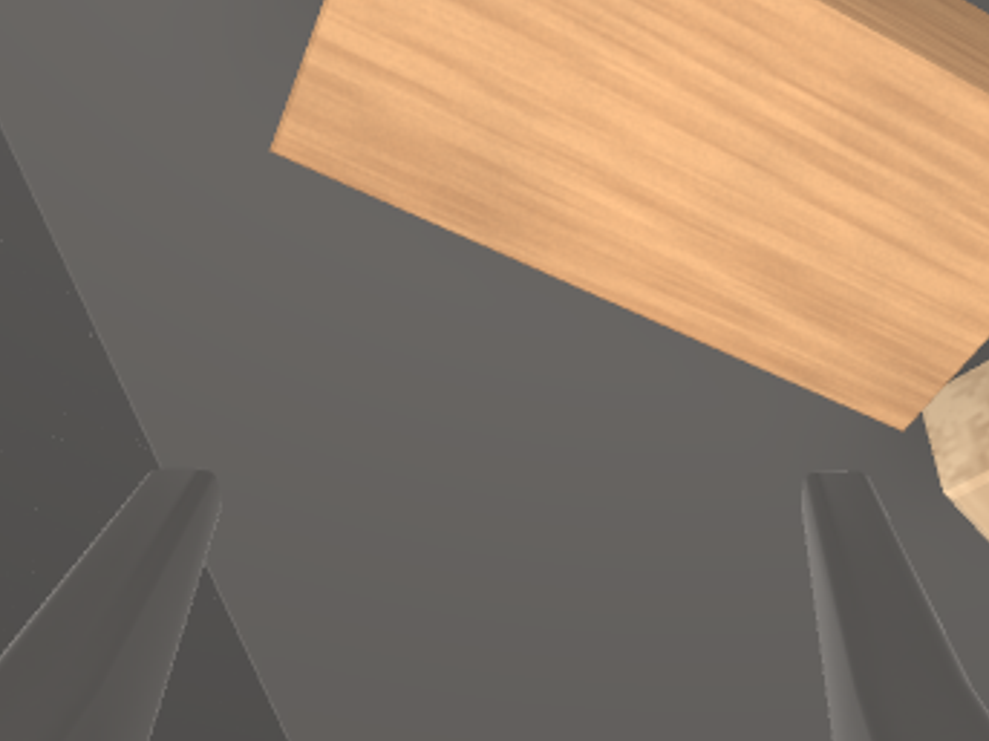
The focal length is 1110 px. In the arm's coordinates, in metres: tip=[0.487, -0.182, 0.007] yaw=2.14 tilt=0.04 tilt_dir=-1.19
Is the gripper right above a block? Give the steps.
Block: pixel (687, 93)
Going straight down, the gripper lands at: (571, 137)
Error right in the picture ≈ 0.016 m
Error up in the picture ≈ 0.006 m
Picture right, in the arm's axes = (cos(yaw), sin(yaw)) = (cos(2.14), sin(2.14)) = (-0.539, 0.842)
Picture up, in the arm's axes = (-sin(yaw), cos(yaw)) = (-0.842, -0.539)
Move = error right × picture right + error up × picture up = 0.016 × (-0.539, 0.842) + 0.006 × (-0.842, -0.539) = (-0.014, 0.010) m
New position = tip + move = (0.487, -0.182) + (-0.014, 0.010) = (0.473, -0.172) m
Length of the move = √((-0.014)² + 0.010²) = 0.017 m
Lined up (within 0.02 m)? 0.017 < 0.02, so yes
